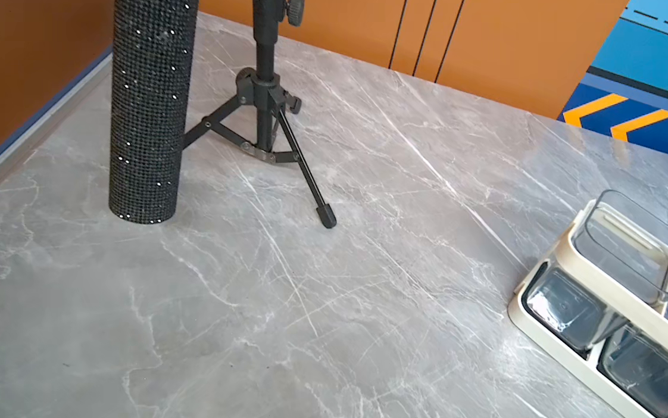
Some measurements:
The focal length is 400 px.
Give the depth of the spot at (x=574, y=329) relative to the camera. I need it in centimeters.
31.0 centimeters

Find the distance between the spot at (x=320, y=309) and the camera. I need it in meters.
0.325 meters

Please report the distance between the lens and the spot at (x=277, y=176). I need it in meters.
0.415 meters

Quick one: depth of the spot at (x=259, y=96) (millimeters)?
358 millimeters

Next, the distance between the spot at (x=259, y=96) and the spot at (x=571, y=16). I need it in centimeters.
43.1 centimeters

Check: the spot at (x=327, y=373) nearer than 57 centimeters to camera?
yes

